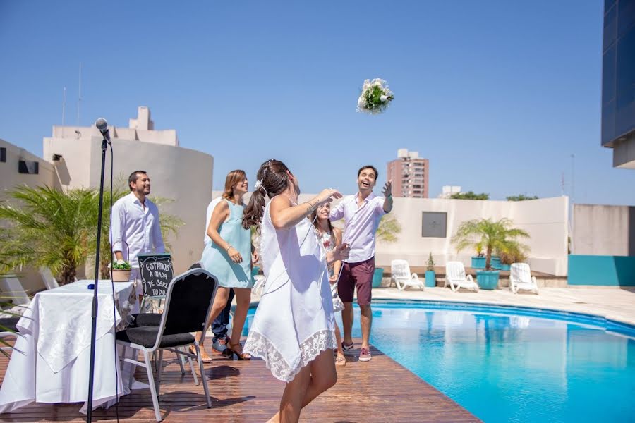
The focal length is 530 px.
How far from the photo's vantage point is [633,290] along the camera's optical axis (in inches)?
643

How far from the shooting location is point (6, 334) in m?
4.88

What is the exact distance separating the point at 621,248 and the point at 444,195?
57.5m

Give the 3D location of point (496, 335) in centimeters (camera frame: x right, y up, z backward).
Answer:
(306, -213, -916)

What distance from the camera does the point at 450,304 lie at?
12.3 m

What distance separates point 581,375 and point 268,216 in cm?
567

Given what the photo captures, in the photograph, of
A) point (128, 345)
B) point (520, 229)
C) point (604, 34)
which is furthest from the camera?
point (520, 229)

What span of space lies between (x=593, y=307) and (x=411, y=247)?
8927 millimetres

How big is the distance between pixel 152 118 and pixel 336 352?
43.0 meters

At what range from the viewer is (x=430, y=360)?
23.9 ft

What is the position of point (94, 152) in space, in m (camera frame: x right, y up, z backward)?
(-4.71, 1.25, -11.32)

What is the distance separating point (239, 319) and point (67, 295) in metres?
1.97

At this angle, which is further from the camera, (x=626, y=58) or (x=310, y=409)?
(x=626, y=58)

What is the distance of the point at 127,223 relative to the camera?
17.4 feet

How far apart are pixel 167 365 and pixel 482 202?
17.5 meters

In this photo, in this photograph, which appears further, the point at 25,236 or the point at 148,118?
the point at 148,118

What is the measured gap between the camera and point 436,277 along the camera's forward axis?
51.4 feet

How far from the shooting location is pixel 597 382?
21.1ft

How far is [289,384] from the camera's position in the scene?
2.72 meters

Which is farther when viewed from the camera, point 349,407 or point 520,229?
point 520,229

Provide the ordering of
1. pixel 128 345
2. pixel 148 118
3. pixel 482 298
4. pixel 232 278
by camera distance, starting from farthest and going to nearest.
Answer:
pixel 148 118
pixel 482 298
pixel 232 278
pixel 128 345

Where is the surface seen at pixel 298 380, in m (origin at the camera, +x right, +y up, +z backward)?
(-0.09, -0.85, -2.70)

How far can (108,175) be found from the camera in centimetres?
1158
